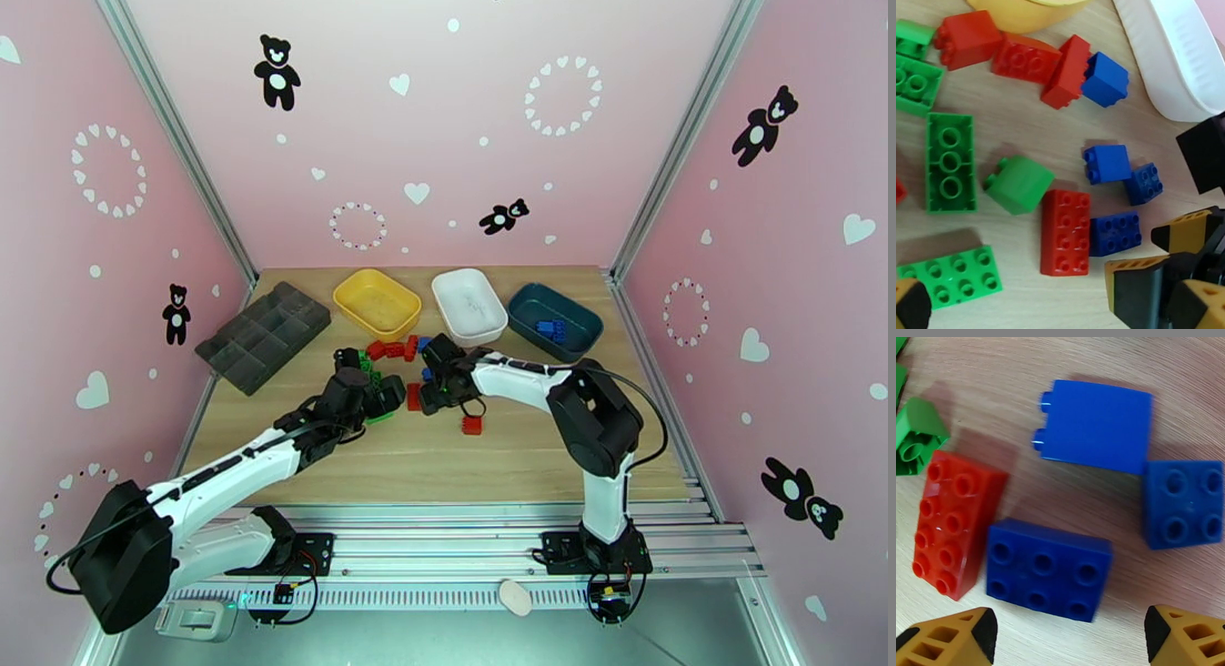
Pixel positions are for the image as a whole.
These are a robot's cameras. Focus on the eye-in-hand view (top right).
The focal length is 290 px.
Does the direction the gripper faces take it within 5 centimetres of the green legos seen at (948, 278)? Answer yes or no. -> No.
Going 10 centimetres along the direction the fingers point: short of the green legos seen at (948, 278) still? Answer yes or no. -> No.
